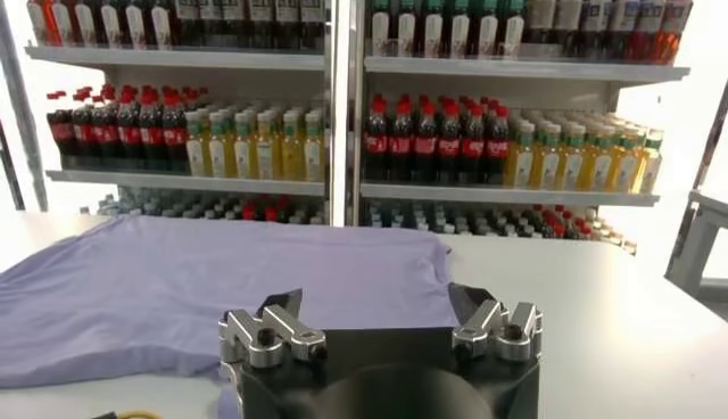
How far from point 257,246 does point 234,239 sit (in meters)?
0.045

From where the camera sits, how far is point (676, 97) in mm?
1190

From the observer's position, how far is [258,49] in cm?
108.3

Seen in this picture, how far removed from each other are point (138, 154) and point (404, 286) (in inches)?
42.07

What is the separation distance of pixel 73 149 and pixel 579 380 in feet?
4.732

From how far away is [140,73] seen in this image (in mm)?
1419

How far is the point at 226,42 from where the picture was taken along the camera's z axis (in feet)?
3.541

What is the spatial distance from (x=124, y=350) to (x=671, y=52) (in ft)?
4.532

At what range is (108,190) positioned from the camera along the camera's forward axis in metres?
1.528

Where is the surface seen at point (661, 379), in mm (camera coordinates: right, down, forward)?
(259, 146, 331)

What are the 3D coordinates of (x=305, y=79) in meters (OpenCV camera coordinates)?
(-0.233, -0.497, 1.391)

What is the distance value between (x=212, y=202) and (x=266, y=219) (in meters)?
0.322

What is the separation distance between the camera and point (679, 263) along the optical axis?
3.323 ft

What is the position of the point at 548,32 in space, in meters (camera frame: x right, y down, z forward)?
(0.497, -0.499, 1.032)

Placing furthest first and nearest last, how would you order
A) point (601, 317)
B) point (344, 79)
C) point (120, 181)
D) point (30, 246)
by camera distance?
point (120, 181) → point (344, 79) → point (30, 246) → point (601, 317)

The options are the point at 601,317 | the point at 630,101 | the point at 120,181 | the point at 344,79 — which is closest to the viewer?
the point at 601,317

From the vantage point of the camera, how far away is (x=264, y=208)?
1.275m

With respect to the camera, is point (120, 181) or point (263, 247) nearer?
point (263, 247)

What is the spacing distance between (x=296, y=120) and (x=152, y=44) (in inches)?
18.58

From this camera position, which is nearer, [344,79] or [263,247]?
[263,247]

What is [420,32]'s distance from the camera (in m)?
1.061

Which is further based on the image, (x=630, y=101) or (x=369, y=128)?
(x=630, y=101)

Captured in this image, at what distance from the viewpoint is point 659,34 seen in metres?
1.012
